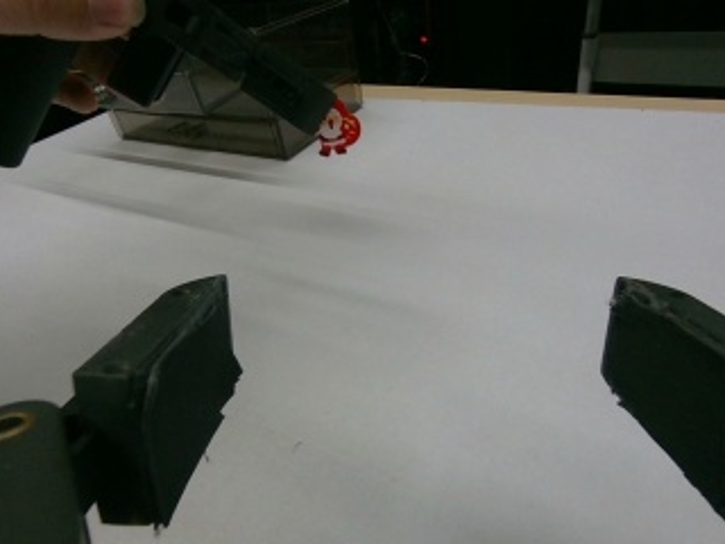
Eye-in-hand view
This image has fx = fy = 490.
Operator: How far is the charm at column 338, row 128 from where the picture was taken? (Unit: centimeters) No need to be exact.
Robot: Roughly 25 cm from the viewpoint.
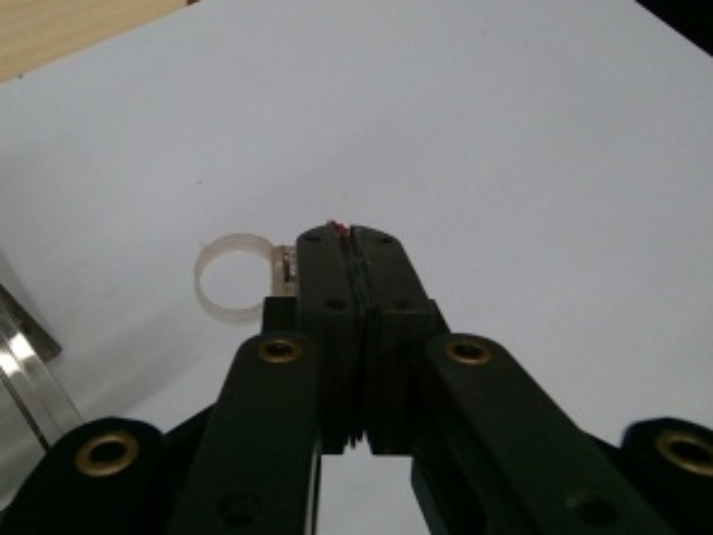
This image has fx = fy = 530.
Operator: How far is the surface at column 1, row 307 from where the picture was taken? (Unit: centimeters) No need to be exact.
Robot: Roughly 16 cm from the viewpoint.
